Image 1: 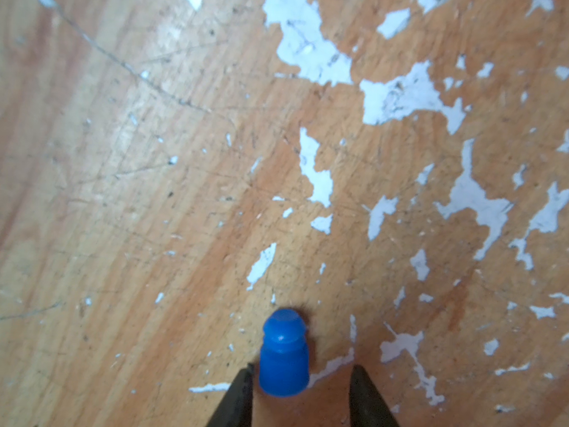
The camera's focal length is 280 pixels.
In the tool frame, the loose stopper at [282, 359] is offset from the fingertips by 0.7 centimetres left, 1.2 centimetres up and 0.2 centimetres back.
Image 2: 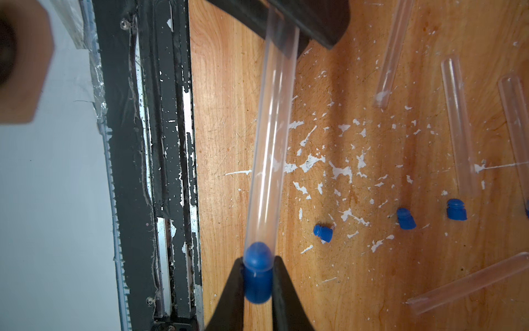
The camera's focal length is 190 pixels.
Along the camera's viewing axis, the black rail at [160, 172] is 25.3 centimetres out.
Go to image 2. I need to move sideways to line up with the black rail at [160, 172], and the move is 13.6 centimetres left.
